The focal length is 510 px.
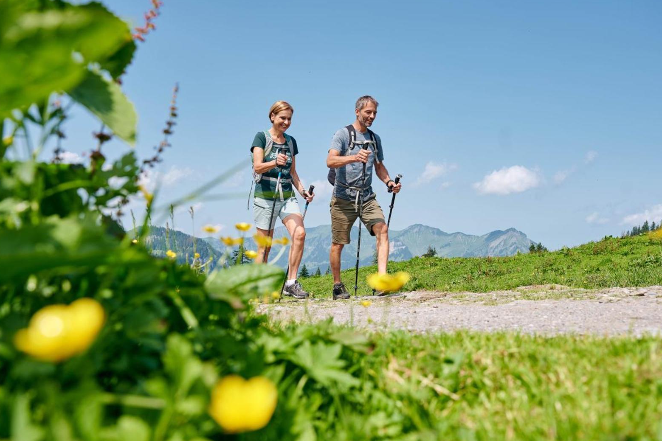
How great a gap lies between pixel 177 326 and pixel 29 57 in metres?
1.22

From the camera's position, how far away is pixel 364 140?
339 inches

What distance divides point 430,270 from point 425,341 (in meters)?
16.3

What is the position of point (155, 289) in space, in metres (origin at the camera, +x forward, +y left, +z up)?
(1.63, 0.55, -0.22)

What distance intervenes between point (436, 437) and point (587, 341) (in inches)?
54.0

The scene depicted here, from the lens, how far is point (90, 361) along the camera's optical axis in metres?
1.39

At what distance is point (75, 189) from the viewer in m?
1.95

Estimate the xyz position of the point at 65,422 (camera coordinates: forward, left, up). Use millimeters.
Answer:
(1125, 579, -443)

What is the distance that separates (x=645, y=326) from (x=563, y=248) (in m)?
17.4

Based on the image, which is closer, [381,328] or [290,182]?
[381,328]

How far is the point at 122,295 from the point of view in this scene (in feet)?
5.62

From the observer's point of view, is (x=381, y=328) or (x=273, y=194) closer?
(x=273, y=194)

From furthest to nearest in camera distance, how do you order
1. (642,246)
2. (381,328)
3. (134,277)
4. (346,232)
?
1. (642,246)
2. (346,232)
3. (381,328)
4. (134,277)

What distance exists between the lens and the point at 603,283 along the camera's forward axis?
990 cm

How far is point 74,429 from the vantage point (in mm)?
1185

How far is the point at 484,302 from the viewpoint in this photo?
6.39 m

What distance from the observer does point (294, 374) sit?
2047 millimetres

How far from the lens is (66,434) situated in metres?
1.11

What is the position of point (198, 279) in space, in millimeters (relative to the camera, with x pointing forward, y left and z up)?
(2060, 527, -238)

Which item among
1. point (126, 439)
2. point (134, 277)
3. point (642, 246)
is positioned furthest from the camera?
point (642, 246)

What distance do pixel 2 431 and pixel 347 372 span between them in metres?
1.33

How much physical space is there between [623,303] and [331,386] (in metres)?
4.66

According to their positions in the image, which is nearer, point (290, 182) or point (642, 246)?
point (290, 182)
